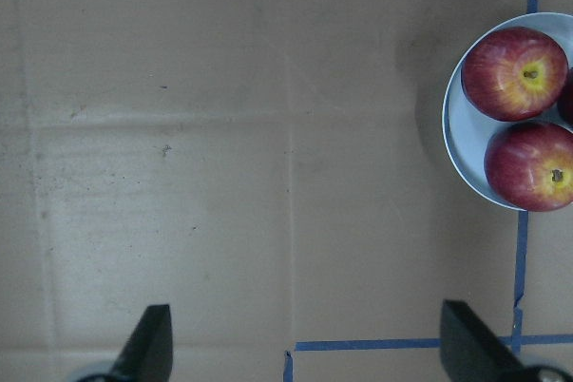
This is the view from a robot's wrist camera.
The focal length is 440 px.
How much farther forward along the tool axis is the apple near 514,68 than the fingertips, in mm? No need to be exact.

202 mm

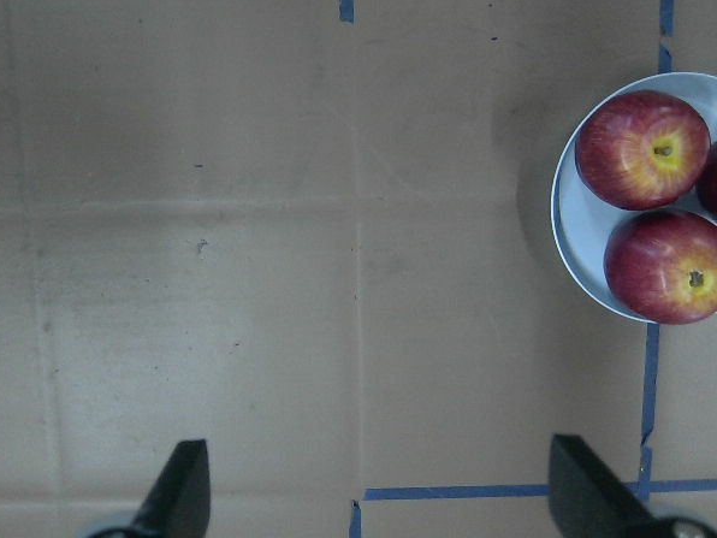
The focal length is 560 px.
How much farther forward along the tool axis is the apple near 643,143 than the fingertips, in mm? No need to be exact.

202 mm

